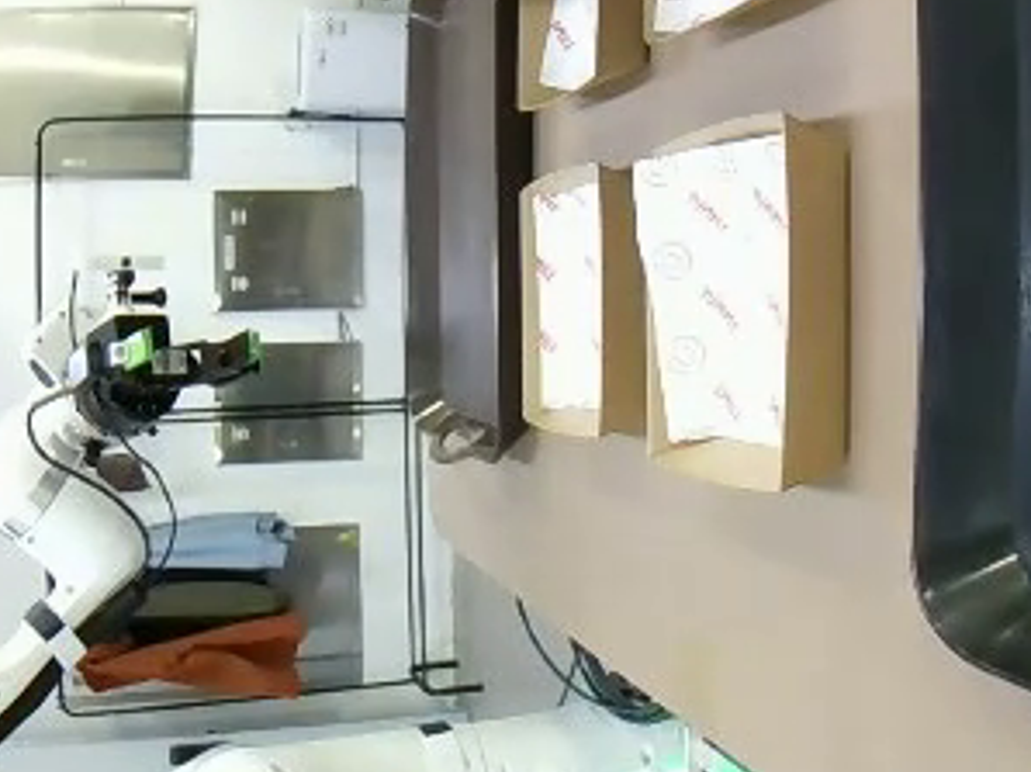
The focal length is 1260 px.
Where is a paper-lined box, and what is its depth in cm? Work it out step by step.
Pixel: (579, 216)
Endpoints: (580, 167), (586, 434)
Apparent span = sqrt((586 - 580)^2 + (434 - 167)^2) = 267 px
Actual span: about 14.5 cm
Distance from the camera = focal length * actual span / apparent span = 1260 * 14.5 / 267 = 68.4 cm
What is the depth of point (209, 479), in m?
4.00
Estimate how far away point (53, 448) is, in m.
0.99
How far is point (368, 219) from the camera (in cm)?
403.3
